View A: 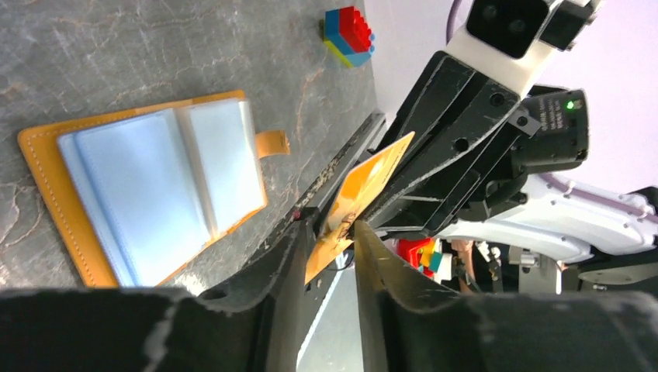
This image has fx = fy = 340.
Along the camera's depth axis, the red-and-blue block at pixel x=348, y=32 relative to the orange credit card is farther.
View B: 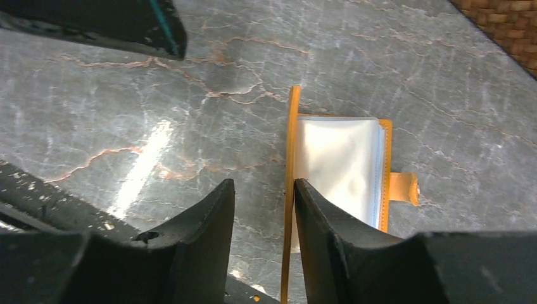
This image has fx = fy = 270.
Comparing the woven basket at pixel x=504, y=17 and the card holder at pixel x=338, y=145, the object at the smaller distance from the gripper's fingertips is the card holder.
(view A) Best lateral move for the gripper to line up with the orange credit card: right.
